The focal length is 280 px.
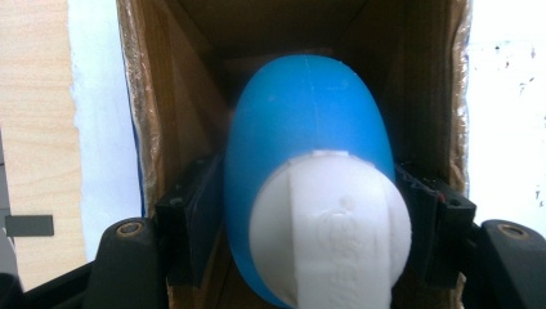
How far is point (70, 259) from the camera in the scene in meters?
0.273

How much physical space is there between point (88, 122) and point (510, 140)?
38.0 cm

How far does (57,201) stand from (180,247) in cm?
27.2

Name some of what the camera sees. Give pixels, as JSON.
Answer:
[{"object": "white cap", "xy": [318, 193]}]

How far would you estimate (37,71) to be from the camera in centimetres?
25.6

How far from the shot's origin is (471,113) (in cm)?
24.6

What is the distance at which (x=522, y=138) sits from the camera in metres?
0.248

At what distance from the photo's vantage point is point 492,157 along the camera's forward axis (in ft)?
0.817

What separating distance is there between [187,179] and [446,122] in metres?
0.080

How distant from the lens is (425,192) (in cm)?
7.2

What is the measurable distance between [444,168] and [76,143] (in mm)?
297

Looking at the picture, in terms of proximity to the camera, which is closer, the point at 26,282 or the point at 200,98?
the point at 200,98

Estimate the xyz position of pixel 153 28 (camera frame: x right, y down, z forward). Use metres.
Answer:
(-0.040, -0.042, 0.093)

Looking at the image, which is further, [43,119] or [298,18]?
[43,119]

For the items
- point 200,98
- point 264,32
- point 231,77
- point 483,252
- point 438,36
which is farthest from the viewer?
point 231,77

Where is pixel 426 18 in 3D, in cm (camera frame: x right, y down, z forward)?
(5.1, -4.5, 9.2)

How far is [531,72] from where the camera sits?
0.797 ft

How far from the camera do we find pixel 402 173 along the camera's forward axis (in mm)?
82
